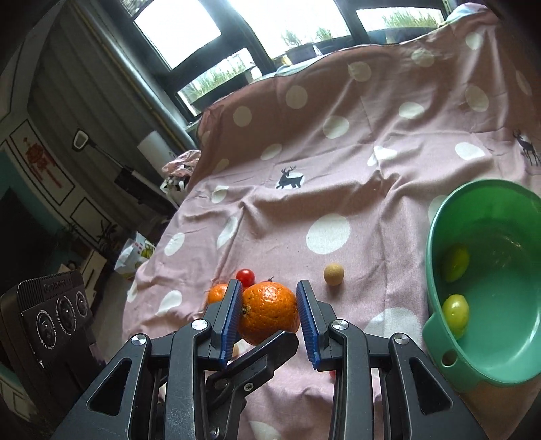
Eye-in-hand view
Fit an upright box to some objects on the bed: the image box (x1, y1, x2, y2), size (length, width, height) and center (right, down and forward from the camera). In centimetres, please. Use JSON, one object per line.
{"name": "small tan ball", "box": [323, 263, 344, 286], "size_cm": [2.4, 2.2, 2.3], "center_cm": [7.9, 6.7, 23.9]}

